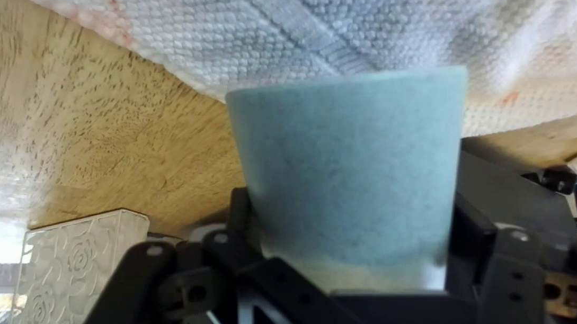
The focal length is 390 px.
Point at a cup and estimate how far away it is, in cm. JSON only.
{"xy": [355, 169], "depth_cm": 11.6}
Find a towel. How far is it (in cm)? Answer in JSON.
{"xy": [302, 21], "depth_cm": 17.1}
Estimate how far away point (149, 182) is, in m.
0.354
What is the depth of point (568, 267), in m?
0.112
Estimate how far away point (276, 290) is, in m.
0.087
